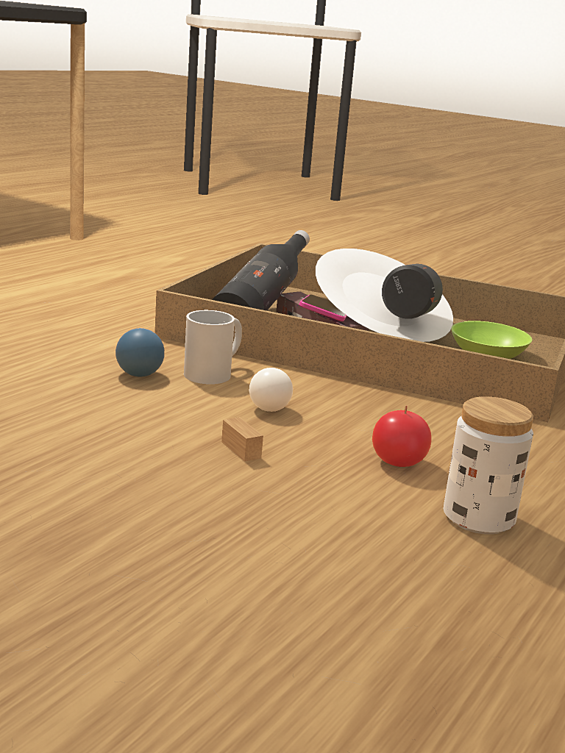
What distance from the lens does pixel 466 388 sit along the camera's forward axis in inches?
50.98

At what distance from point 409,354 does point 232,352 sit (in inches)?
9.88

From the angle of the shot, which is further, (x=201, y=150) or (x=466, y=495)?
(x=201, y=150)

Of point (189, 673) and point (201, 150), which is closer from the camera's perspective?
point (189, 673)

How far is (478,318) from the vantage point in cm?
166.2

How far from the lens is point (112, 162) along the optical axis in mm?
2996

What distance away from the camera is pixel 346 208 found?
258.8cm

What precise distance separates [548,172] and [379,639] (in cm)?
316.0

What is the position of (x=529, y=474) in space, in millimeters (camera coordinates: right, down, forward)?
(291, 116, 1111)

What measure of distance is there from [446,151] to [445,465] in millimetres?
3113

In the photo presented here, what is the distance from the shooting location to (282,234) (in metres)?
2.22

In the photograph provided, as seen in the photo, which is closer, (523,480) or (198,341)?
(523,480)

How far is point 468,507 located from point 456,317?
0.77 m

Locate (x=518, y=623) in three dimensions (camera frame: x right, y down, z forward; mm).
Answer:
(207, 217, 828)

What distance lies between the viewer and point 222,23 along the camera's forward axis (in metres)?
2.44

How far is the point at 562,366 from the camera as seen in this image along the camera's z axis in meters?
1.32

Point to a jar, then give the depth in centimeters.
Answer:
[488, 465], 93.6 centimeters

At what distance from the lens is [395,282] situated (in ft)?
4.82

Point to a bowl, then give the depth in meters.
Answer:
[491, 337], 1.538 meters
